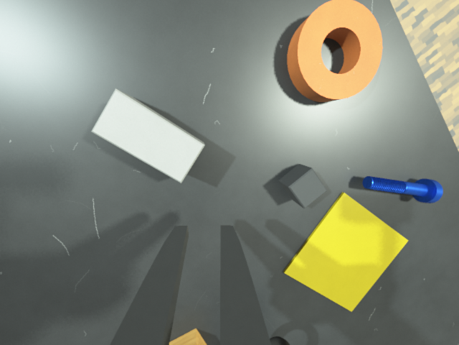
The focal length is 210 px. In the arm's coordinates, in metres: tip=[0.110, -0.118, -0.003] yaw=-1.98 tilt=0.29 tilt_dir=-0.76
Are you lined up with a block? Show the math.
Block: pixel (148, 136)
Spot straight below the gripper: (202, 200)
Gap right in the image ≈ -0.034 m
Gap up in the image ≈ 0.056 m
Image right, in the arm's axes = (cos(yaw), sin(yaw)) = (cos(-1.98), sin(-1.98)) = (-0.398, -0.917)
Image up, in the arm's axes = (-sin(yaw), cos(yaw)) = (0.917, -0.398)
Move = gap right × image right + gap up × image up = -0.034 × (-0.398, -0.917) + 0.056 × (0.917, -0.398) = (0.065, 0.009) m
New position = tip + move = (0.110, -0.118) + (0.065, 0.009) = (0.175, -0.109) m
Distance to move = √(0.065² + 0.009²) = 0.066 m
Lined up (within 0.02 m)? 0.066 ≥ 0.02, so no
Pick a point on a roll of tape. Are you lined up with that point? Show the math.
Roll of tape: pixel (353, 42)
Spot straight below the gripper: (202, 200)
Gap right in the image ≈ 0.117 m
Gap up in the image ≈ 0.127 m
Image right, in the arm's axes = (cos(yaw), sin(yaw)) = (cos(-1.98), sin(-1.98)) = (-0.398, -0.917)
Image up, in the arm's axes = (-sin(yaw), cos(yaw)) = (0.917, -0.398)
Move = gap right × image right + gap up × image up = 0.117 × (-0.398, -0.917) + 0.127 × (0.917, -0.398) = (0.070, -0.158) m
New position = tip + move = (0.110, -0.118) + (0.070, -0.158) = (0.180, -0.276) m
Distance to move = √(0.070² + (-0.158)²) = 0.173 m
Lined up (within 0.02 m)? 0.173 ≥ 0.02, so no
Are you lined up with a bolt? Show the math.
Bolt: pixel (422, 190)
Spot straight below the gripper: (202, 200)
Gap right in the image ≈ 0.199 m
Gap up in the image ≈ 0.008 m
Image right, in the arm's axes = (cos(yaw), sin(yaw)) = (cos(-1.98), sin(-1.98)) = (-0.398, -0.917)
Image up, in the arm's axes = (-sin(yaw), cos(yaw)) = (0.917, -0.398)
Move = gap right × image right + gap up × image up = 0.199 × (-0.398, -0.917) + 0.008 × (0.917, -0.398) = (-0.072, -0.186) m
New position = tip + move = (0.110, -0.118) + (-0.072, -0.186) = (0.038, -0.304) m
Distance to move = √((-0.072)² + (-0.186)²) = 0.199 m
Lined up (within 0.02 m)? 0.199 ≥ 0.02, so no
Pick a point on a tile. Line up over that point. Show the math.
Tile: pixel (346, 253)
Spot straight below the gripper: (202, 200)
Gap right in the image ≈ 0.142 m
Gap up in the image ≈ -0.061 m
Image right, in the arm's axes = (cos(yaw), sin(yaw)) = (cos(-1.98), sin(-1.98)) = (-0.398, -0.917)
Image up, in the arm's axes = (-sin(yaw), cos(yaw)) = (0.917, -0.398)
Move = gap right × image right + gap up × image up = 0.142 × (-0.398, -0.917) + (-0.061) × (0.917, -0.398) = (-0.112, -0.106) m
New position = tip + move = (0.110, -0.118) + (-0.112, -0.106) = (-0.002, -0.224) m
Distance to move = √((-0.112)² + (-0.106)²) = 0.154 m
Lined up to begin with (within 0.02 m)? 0.154 ≥ 0.02, so no
